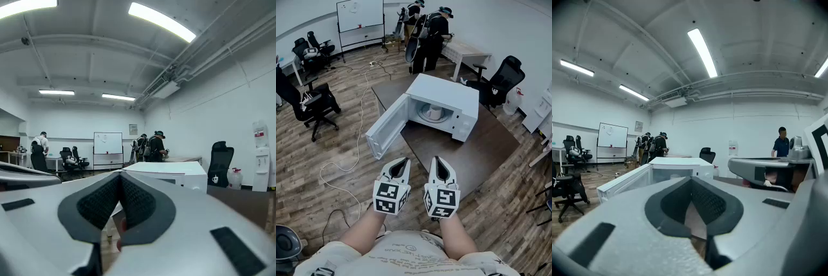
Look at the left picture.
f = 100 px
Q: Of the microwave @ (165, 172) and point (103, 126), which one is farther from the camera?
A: point (103, 126)
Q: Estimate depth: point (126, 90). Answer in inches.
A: 135.8 in
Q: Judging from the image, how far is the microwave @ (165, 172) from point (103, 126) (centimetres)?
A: 410.5 cm
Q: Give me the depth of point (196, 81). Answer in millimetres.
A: 2386 mm
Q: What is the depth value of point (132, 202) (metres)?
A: 0.088 m
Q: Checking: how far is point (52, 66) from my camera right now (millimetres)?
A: 1747 mm
